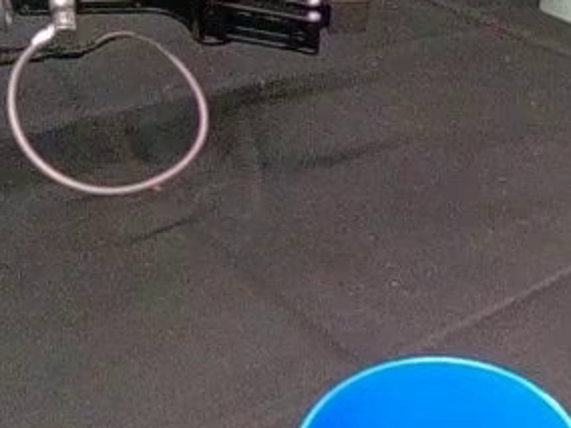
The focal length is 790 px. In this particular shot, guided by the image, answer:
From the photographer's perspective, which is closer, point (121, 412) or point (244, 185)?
point (121, 412)

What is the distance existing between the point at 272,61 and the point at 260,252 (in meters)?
0.23

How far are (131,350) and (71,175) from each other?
156mm

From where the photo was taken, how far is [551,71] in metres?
0.53

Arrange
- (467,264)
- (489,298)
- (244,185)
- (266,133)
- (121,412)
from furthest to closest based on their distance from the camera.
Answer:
(266,133), (244,185), (467,264), (489,298), (121,412)

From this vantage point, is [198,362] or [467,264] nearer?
[198,362]

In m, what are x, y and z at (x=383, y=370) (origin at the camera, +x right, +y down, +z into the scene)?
(0.023, 0.038, 0.187)

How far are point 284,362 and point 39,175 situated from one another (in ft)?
0.69

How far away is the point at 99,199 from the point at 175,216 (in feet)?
0.15

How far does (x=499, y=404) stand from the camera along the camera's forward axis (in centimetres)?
18.3

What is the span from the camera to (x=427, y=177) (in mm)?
424

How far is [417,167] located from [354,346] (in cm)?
14.8

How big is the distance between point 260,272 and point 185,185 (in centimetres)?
9.2

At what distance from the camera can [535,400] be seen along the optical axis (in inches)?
6.81

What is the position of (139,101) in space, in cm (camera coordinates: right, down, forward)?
(-8.9, -6.9, 53.0)

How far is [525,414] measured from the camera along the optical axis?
0.18m

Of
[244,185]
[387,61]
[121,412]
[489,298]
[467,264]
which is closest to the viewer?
[121,412]

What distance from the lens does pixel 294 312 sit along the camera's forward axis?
1.109 ft

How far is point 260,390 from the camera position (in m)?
0.30

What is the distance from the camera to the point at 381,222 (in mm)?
392

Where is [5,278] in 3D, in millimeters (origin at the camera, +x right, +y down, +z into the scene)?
(-124, 30, 380)

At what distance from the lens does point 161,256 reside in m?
0.38

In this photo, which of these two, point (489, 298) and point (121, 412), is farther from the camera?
point (489, 298)
